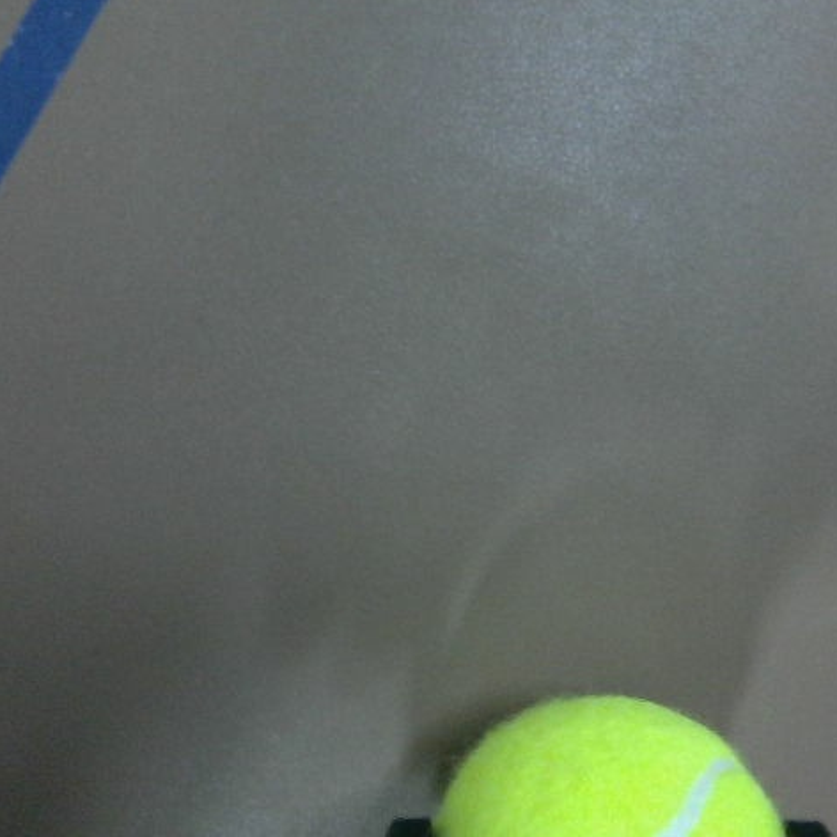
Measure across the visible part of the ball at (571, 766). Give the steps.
Physical size ≈ 5.1 cm
Edges: (460, 766), (743, 766)
Apparent size = 743 − 460 = 283 px
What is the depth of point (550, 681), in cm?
17.9
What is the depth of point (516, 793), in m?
0.13
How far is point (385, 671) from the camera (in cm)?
17.1
